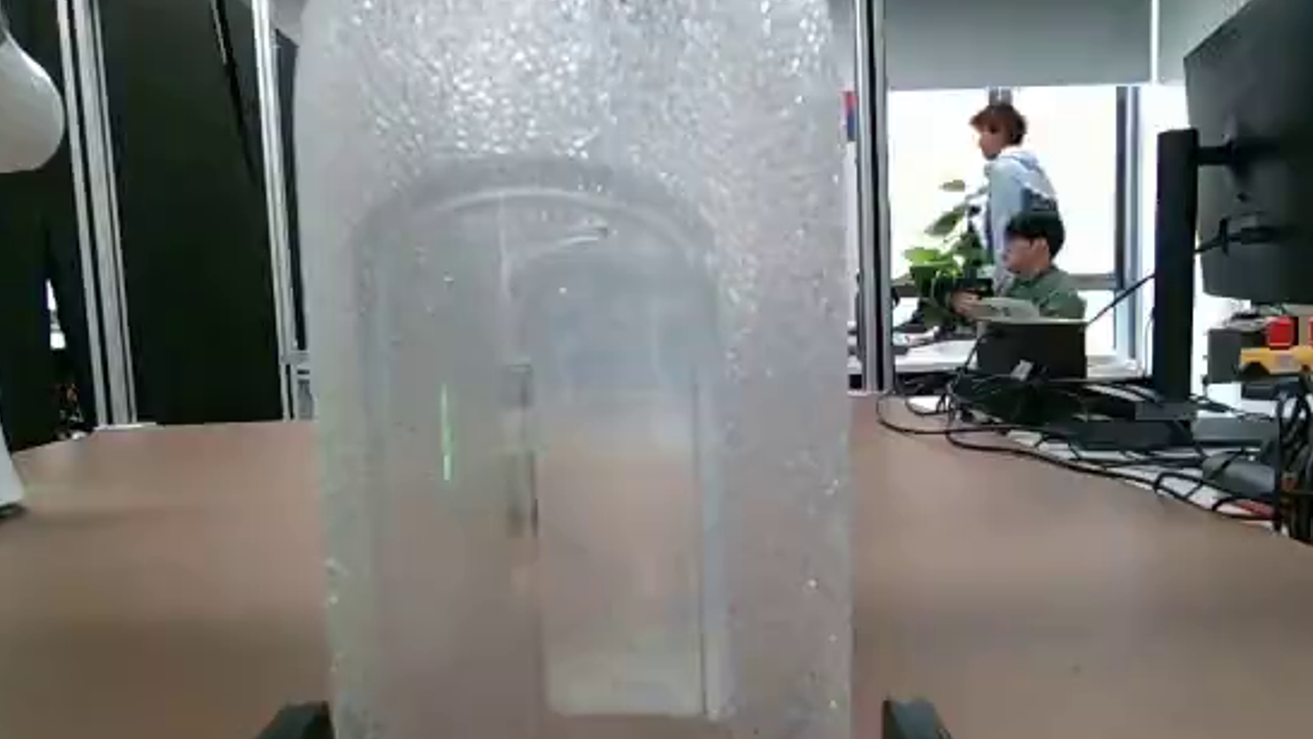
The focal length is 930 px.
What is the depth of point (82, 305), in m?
1.322
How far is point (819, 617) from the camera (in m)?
0.143
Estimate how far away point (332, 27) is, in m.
0.128
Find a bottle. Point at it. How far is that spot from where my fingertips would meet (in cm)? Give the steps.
Where the fingertips would meet: pixel (617, 713), depth: about 15.6 cm
Bottle: pixel (572, 85), depth: about 12.6 cm
Forward = object depth - fingertip depth = 12.6 - 15.6 = -3.0 cm
Right of the fingertips: about -0.4 cm
Down from the fingertips: about -9.6 cm
Straight-line distance = sqrt(forward^2 + right^2 + down^2) = sqrt((-3.0)^2 + (-0.4)^2 + (-9.6)^2) = 10.1 cm
